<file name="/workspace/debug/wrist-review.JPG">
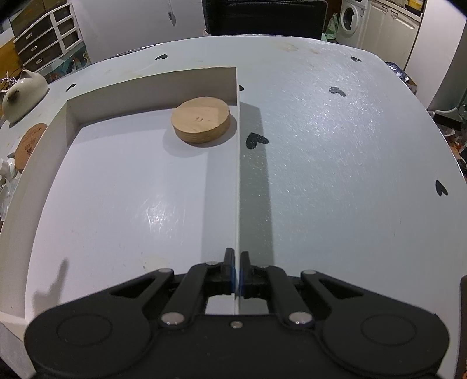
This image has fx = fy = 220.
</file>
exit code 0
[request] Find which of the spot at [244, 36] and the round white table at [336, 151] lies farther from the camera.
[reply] The spot at [244, 36]
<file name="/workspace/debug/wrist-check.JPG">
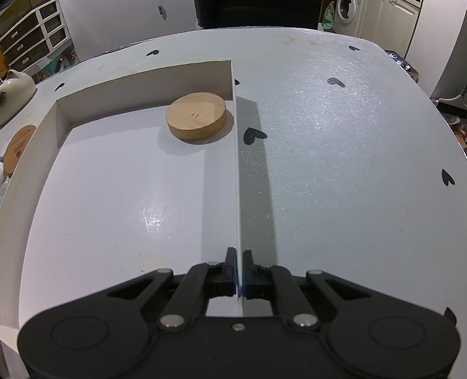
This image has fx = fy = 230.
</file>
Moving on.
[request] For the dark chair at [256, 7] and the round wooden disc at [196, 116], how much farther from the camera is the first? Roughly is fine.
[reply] 10 in
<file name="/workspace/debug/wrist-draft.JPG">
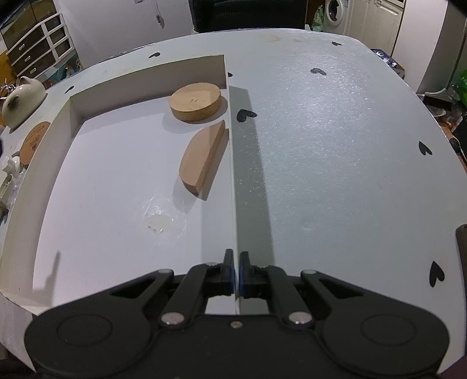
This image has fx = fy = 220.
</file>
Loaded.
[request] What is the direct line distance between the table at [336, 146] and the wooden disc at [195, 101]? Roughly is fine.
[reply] 7 in
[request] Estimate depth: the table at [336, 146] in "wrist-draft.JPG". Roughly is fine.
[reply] 9 in
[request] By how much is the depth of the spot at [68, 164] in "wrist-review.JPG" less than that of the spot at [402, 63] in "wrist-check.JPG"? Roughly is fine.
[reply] 33 in
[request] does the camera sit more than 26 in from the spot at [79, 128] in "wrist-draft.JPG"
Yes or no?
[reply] No
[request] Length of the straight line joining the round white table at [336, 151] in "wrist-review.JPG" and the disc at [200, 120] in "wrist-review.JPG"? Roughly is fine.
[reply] 6 in
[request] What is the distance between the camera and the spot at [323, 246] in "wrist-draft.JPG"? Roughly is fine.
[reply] 7 in
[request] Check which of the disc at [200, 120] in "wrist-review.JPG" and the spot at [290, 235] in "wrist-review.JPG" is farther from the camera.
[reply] The disc at [200, 120] in "wrist-review.JPG"
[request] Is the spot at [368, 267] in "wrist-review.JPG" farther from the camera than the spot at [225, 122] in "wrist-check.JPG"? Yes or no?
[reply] No
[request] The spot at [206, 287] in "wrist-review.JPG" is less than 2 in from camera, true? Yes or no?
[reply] No
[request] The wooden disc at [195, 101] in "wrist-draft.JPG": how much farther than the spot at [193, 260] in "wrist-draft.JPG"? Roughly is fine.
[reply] 3 in
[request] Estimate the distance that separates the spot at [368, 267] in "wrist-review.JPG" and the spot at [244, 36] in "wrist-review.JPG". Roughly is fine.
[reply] 20 in
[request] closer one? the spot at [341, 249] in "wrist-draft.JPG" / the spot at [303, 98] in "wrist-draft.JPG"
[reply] The spot at [341, 249] in "wrist-draft.JPG"
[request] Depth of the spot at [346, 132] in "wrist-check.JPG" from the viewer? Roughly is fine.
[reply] 9 in
